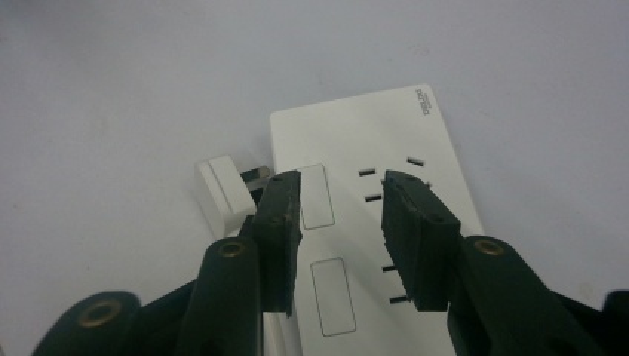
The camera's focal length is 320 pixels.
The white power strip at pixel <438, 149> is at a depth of 15.1 cm.
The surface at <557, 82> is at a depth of 18.5 cm.
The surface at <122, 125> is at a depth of 19.5 cm.
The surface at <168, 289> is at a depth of 16.2 cm.
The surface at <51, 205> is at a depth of 18.1 cm.
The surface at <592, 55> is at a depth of 18.9 cm.
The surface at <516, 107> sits 18.2 cm from the camera.
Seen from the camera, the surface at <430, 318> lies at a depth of 12.8 cm.
